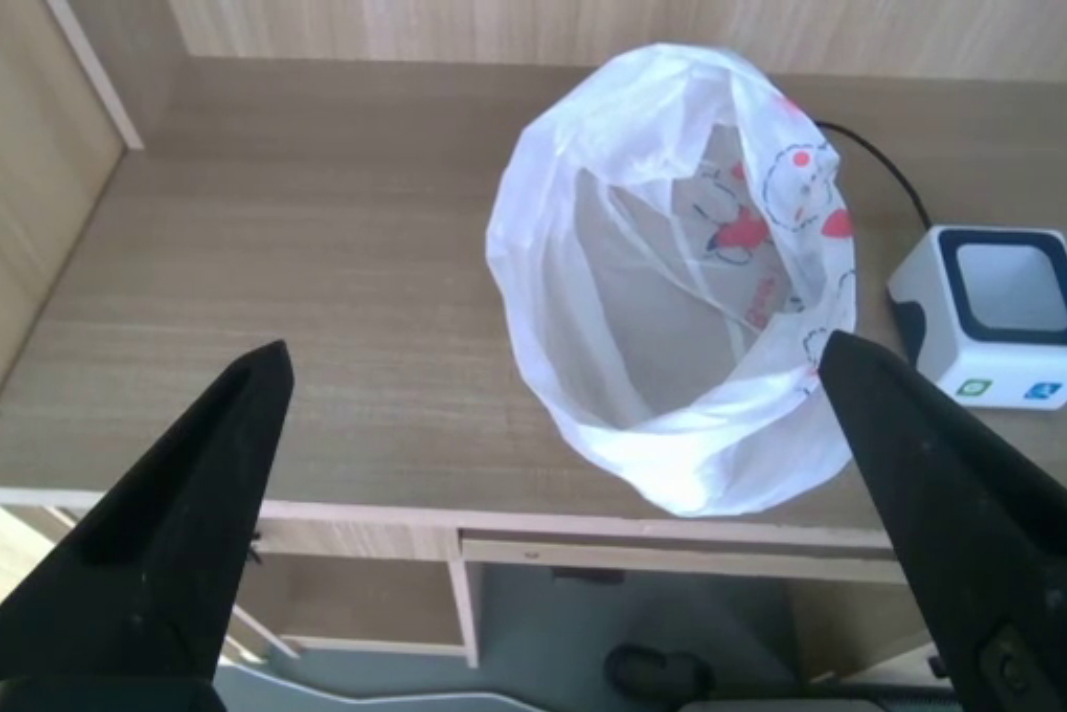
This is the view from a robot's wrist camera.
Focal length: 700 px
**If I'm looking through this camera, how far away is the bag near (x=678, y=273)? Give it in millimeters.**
532 mm

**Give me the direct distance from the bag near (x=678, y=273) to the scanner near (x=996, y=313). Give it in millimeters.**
205 mm

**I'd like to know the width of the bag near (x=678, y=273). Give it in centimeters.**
22.6 cm

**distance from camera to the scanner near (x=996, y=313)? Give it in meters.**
0.446 m

